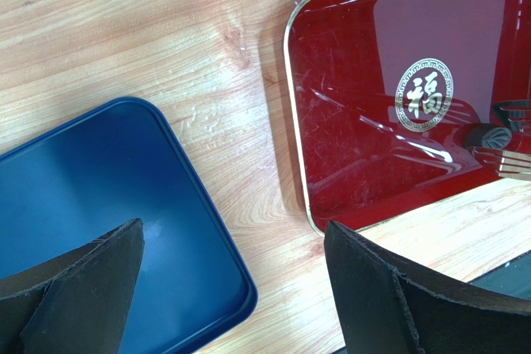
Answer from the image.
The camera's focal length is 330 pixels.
Say how far the tool tip is from the red tray near x=349, y=154. (Unit: meters) No need to be exact. -> 0.14 metres.
What is the Euclidean distance from the gripper fingertips to the blue lid near x=56, y=223, in meters? No need to be exact. -> 0.13 metres.
